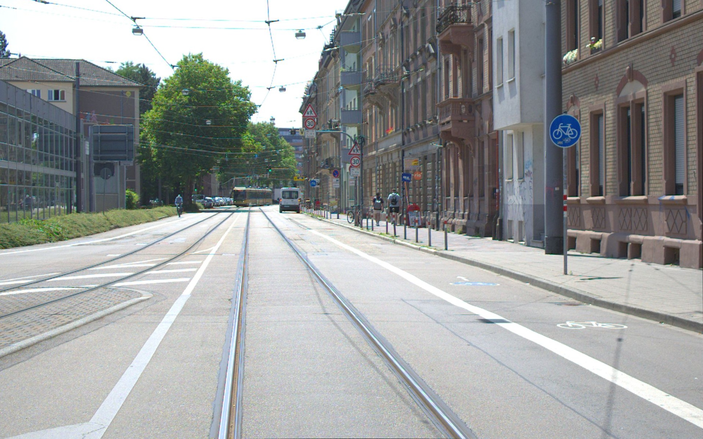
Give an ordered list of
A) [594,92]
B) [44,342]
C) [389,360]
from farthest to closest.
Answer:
[594,92] → [44,342] → [389,360]

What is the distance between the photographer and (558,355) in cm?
1179

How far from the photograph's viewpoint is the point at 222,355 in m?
12.0

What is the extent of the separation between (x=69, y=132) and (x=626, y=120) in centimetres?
5692

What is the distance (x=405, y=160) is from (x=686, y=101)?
1850 inches

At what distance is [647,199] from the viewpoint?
2575cm

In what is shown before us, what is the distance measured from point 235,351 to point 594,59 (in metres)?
19.4

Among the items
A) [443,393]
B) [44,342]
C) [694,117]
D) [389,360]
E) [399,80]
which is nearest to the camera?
[443,393]

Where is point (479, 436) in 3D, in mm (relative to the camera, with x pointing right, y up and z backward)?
(842, -1431, -8138)

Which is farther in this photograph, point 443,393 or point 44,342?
point 44,342

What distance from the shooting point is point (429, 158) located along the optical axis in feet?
192

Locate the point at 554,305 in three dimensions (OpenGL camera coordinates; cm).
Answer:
(299, -131, -1822)

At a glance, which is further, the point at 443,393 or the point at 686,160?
the point at 686,160

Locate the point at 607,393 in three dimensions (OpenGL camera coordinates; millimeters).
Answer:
(2002, -1375, -9702)

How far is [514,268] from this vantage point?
25.0 meters

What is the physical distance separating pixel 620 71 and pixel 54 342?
59.6 feet

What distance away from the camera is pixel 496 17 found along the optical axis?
42.7 m

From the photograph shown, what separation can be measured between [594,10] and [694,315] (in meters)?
16.2

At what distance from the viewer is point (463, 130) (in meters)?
44.8

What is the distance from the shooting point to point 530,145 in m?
37.6

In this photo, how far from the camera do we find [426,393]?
32.2ft

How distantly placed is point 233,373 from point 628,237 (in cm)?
1779
